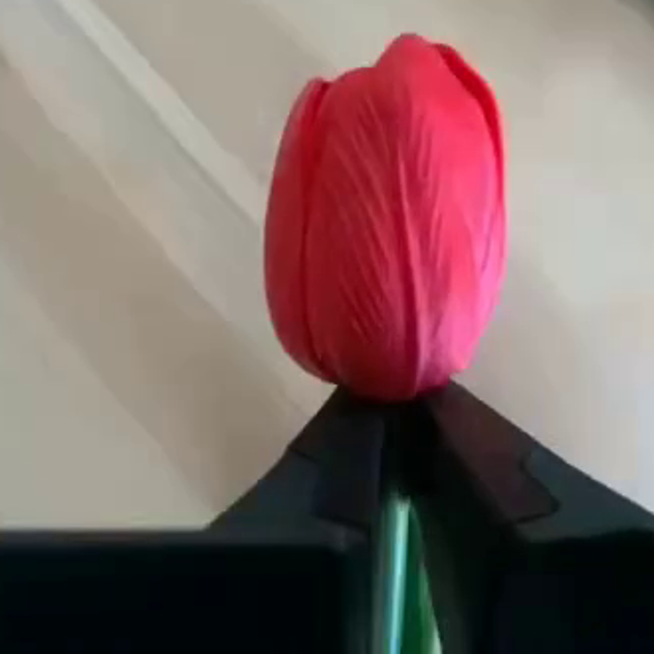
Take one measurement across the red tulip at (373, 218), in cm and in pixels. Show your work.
Real size: about 3.7 cm
Endpoints: (266, 218), (508, 218)
Size in the image = 508 - 266 = 242 px
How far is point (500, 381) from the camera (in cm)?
23.1
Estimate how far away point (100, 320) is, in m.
0.259
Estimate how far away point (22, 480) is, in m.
0.254
